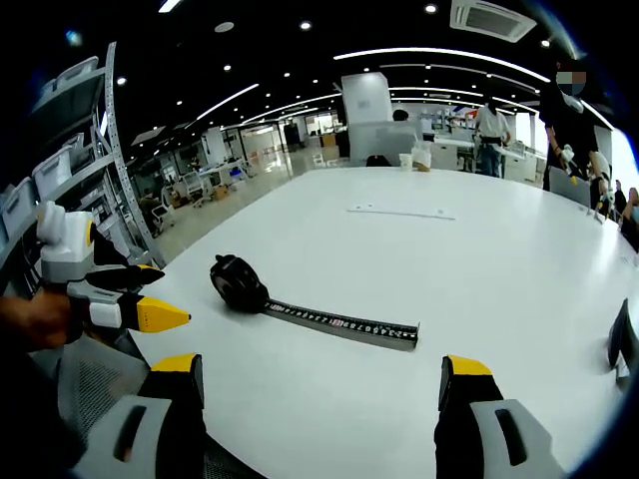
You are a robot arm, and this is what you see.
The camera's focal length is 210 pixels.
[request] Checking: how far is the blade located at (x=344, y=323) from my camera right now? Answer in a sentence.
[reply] The camera depth at the blade located at (x=344, y=323) is 259 millimetres.
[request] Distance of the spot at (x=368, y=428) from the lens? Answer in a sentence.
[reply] The distance from the camera to the spot at (x=368, y=428) comes out to 151 millimetres.
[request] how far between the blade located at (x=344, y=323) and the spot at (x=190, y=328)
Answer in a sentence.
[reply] A string stretched from the blade located at (x=344, y=323) to the spot at (x=190, y=328) would measure 266 millimetres.
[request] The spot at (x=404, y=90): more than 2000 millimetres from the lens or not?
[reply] Yep
